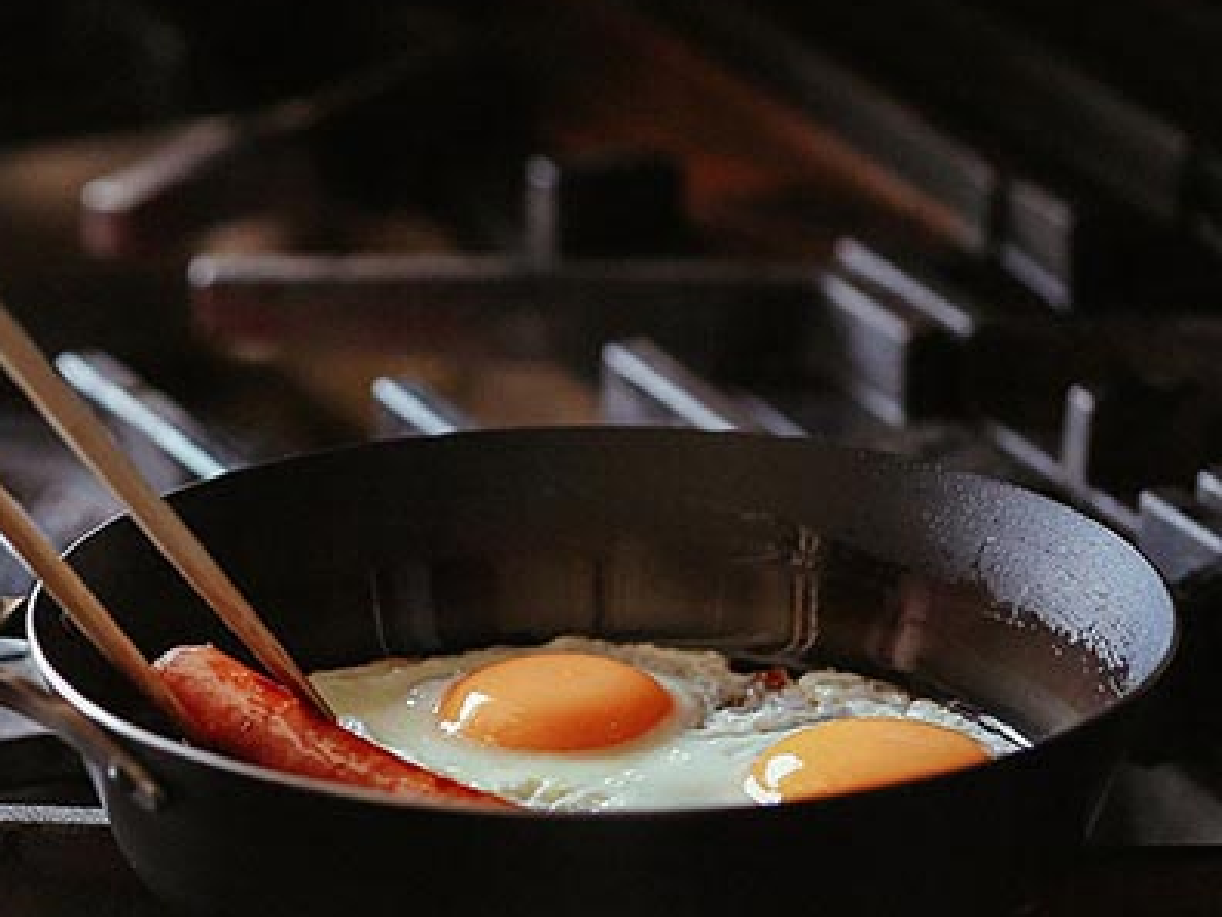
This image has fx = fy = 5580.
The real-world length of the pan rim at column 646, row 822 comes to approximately 22 cm.
